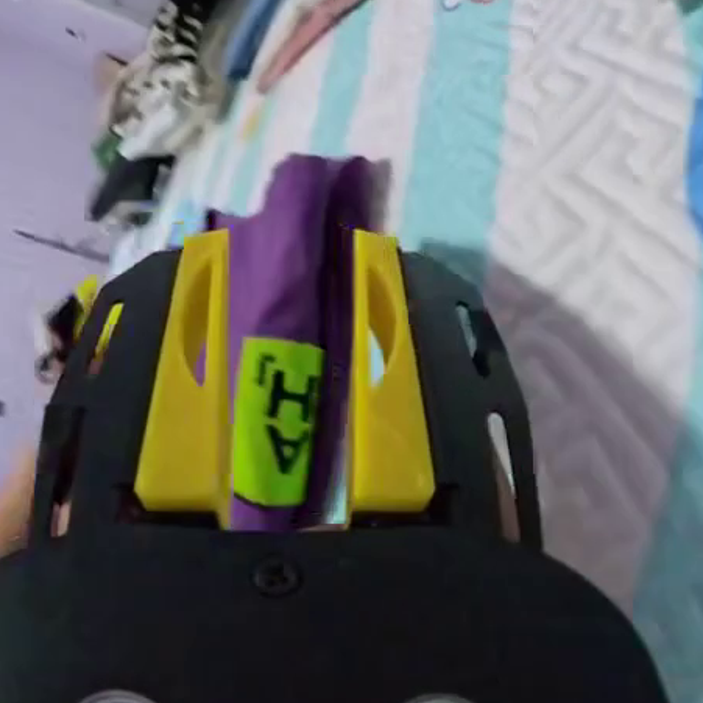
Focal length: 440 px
The scene depth at the spot at pixel column 67, row 175 is 229.0cm.
The distance from the camera to the spot at pixel column 74, row 52 is 197.8cm.
The range from the camera to the spot at pixel column 426, row 476 is 7.2cm.
The camera's distance to the spot at pixel column 337, row 148 comes out to 30.4cm.
Measured from the camera, the spot at pixel column 480, row 119 is 19.1cm away.
